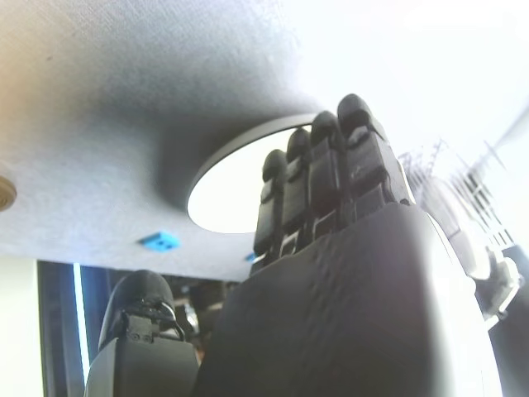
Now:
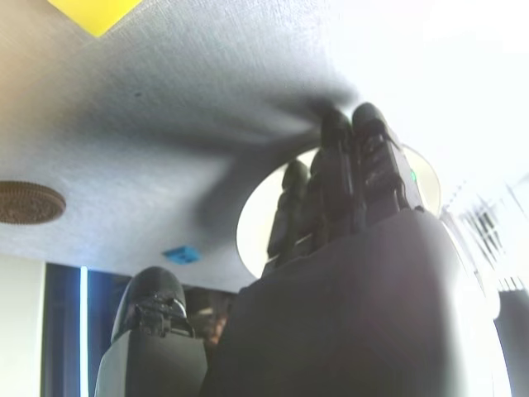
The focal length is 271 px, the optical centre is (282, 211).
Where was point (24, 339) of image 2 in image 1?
[21, 341]
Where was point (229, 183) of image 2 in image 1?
[182, 156]
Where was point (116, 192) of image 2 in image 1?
[64, 174]
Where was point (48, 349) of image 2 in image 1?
[47, 349]
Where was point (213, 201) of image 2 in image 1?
[172, 178]
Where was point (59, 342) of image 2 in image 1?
[57, 341]
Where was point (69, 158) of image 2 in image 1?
[2, 138]
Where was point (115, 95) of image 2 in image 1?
[25, 63]
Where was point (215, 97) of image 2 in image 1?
[132, 56]
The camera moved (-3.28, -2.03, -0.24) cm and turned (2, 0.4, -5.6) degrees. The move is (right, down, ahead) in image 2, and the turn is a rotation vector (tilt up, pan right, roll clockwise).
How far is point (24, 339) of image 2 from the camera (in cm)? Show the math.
In image 1: (21, 341)
Lens distortion: too large to triangulate
Depth ≈ 40.3 cm
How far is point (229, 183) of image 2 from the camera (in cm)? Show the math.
In image 1: (182, 156)
Lens distortion: small
Corrected for the turn = (182, 156) rotated by (-2, -0.4, 5.6) degrees = (186, 156)
Disparity in x = 186 - 229 = -43 px
Pixels from centre = 186 - 282 = -96 px
Depth = (focal length * move right - pixels from centre * move ahead) / disparity = (271 * (-3.28) - (-96) * (-0.24)) / (-43) = (-888.88 - 23.04) / (-43) = -911.92 / (-43) = 21.2 cm
